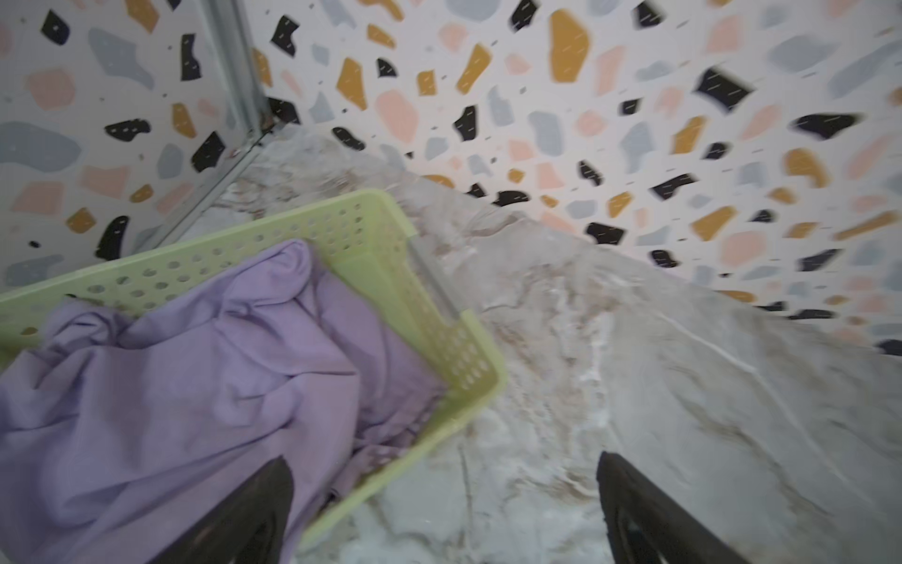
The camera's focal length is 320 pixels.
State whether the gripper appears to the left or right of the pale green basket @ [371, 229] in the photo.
Right.
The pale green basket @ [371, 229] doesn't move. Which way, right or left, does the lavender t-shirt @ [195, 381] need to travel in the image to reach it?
Right.
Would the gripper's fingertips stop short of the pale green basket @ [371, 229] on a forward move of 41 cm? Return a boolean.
False
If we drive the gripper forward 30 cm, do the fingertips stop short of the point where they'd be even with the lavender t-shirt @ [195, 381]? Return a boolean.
False
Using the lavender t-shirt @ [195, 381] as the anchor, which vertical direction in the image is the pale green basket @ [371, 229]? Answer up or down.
Up.
